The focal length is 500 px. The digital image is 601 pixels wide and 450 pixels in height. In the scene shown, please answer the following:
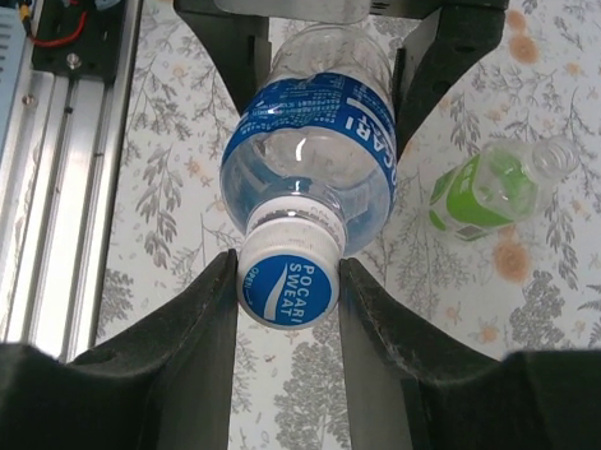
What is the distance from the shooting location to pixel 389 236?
0.476 meters

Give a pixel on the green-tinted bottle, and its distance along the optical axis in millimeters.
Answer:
(497, 186), 384 millimeters

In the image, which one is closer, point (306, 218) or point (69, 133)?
point (306, 218)

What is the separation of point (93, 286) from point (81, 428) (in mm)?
400

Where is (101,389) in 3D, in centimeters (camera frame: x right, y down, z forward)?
(-1.3, 1.1, 3.3)

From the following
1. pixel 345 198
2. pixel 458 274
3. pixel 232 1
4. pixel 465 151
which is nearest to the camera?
pixel 232 1

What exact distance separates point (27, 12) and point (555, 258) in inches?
21.98

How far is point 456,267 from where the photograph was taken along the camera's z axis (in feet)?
1.591

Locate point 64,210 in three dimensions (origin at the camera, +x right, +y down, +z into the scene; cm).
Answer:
(-19.4, -1.2, 40.9)

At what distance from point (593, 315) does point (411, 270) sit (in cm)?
20.2

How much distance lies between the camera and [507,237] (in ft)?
1.668

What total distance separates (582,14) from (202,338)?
718 mm

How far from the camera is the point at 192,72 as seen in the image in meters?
0.470

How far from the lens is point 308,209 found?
0.146 meters

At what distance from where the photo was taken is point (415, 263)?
475mm

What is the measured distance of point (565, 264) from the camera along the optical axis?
20.38 inches

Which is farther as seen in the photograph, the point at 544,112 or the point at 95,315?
the point at 544,112

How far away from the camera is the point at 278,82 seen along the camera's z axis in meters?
0.188
